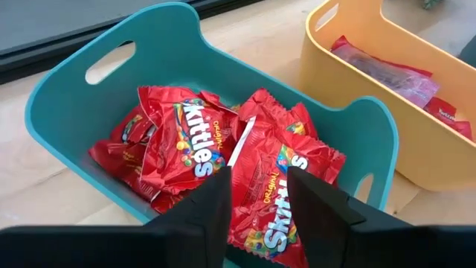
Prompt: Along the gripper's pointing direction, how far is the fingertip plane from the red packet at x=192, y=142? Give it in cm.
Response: 4.4 cm.

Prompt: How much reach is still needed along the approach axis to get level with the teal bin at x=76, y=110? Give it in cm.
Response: 6.2 cm.

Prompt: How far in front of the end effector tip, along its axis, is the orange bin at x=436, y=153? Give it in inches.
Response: 2.6 in.

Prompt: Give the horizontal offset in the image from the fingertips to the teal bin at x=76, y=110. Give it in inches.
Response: 4.8 in left.

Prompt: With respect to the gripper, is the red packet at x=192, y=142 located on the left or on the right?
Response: Left.

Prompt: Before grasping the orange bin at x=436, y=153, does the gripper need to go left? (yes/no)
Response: No.

